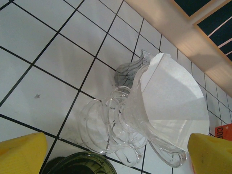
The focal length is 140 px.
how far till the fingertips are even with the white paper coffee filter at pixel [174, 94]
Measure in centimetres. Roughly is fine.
About 9 centimeters
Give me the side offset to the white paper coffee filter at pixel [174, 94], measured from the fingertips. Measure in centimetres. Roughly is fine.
7 centimeters to the right
